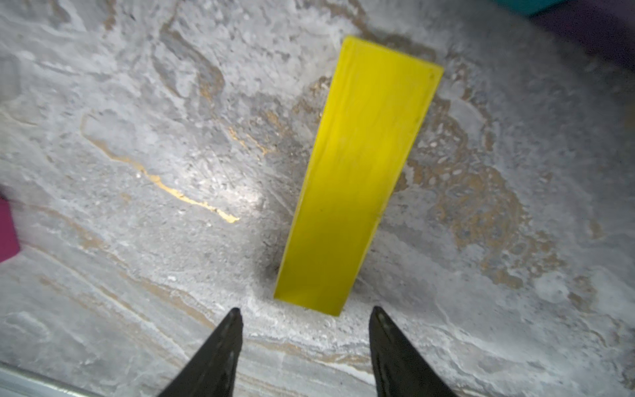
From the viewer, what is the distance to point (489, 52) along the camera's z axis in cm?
7.2

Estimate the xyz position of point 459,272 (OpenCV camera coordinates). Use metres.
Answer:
(0.067, 0.032, 0.099)

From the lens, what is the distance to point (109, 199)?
0.322 feet

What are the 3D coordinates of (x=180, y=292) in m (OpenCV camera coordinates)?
(-0.065, 0.046, 0.112)

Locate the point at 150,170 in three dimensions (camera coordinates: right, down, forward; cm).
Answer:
(-6.5, -0.9, 9.2)

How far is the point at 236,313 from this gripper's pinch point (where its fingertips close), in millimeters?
30

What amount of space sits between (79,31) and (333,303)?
13.1 centimetres

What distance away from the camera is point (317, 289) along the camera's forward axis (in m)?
0.088

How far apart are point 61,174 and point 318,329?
0.134 m

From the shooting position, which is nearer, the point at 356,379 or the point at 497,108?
the point at 497,108

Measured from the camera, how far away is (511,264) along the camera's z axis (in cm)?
9.6

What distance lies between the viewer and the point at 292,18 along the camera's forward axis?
7.3cm

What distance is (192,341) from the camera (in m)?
0.123

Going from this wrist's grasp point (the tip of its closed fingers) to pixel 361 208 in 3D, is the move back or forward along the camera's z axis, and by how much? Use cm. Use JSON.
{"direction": "back", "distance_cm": 1.8}

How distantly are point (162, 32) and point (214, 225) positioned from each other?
6.9 centimetres

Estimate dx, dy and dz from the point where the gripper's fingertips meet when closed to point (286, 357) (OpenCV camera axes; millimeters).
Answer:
(-13, 33, 27)

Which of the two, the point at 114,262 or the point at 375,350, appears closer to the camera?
the point at 375,350

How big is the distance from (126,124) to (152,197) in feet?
0.093

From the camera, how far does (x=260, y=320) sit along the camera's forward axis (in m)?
0.115

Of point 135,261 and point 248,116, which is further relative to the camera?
point 135,261

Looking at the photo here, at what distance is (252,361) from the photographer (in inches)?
4.92

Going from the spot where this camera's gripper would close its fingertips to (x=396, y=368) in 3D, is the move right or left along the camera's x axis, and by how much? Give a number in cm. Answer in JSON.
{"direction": "right", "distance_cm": 2.7}

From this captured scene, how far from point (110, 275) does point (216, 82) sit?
106 millimetres

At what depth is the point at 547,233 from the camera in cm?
9.1
